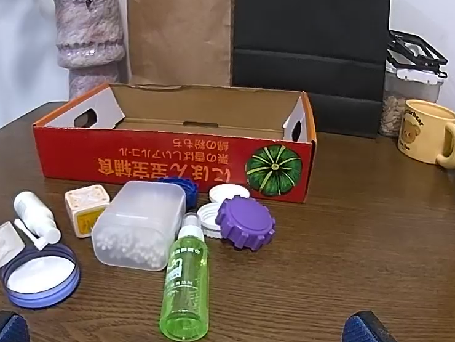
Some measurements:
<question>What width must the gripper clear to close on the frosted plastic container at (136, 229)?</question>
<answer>approx. 6.6 cm</answer>
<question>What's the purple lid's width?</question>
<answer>approx. 5.0 cm</answer>
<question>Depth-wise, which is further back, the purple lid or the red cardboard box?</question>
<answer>the red cardboard box</answer>
